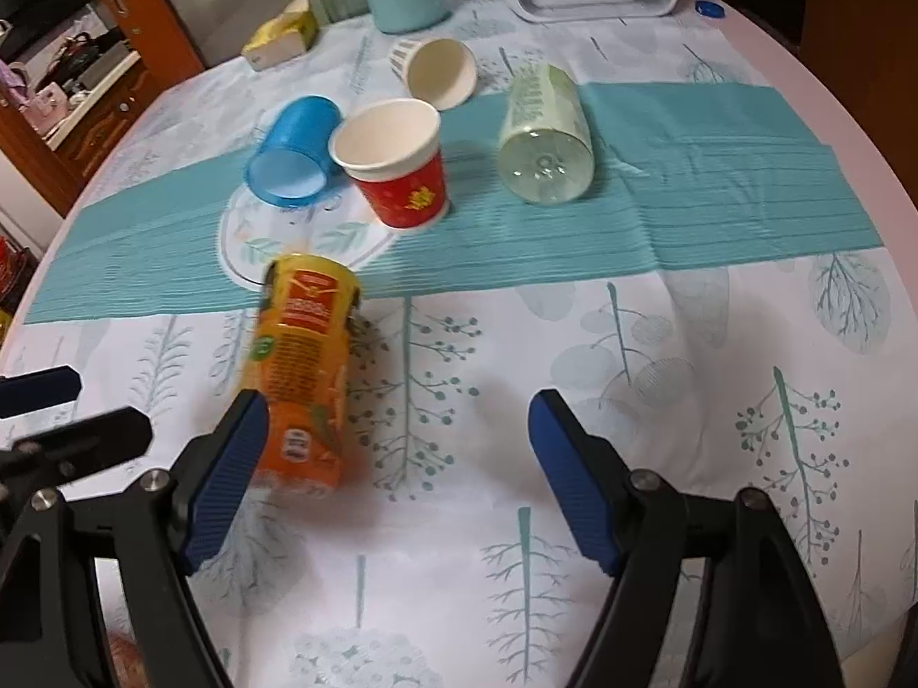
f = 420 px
Does the red paper cup seen at (387, 145) measure less than 3.6 inches in width?
Yes

Given the location of the blue cup seen at (292, 167), what camera-frame translation (left/right, up/down, forward/back) would bring the orange juice bottle seen at (299, 353) to it? Give it in inches.
Left by 1.5 inches; up by 5.0 inches; forward by 4.8 inches

Which way in the image, up or down, should the robot move the orange juice bottle to put it at the red paper cup seen at (387, 145)?
Up

